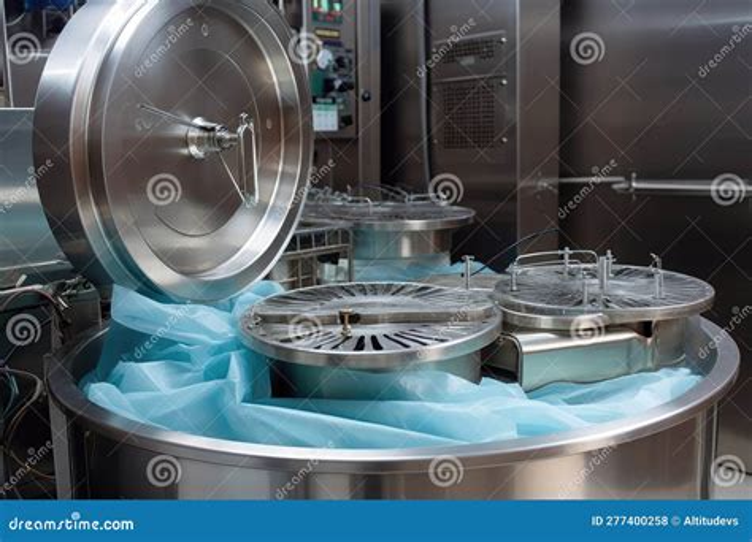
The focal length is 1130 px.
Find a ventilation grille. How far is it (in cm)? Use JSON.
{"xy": [473, 114], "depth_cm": 373.6}
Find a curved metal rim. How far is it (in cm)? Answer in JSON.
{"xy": [394, 458], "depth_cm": 149.1}
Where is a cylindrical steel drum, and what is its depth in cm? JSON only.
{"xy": [395, 473], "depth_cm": 149.2}
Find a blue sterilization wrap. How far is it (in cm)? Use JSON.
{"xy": [357, 411], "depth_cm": 167.4}
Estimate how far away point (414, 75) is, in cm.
401.7
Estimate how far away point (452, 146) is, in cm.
388.5
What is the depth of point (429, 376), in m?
1.696
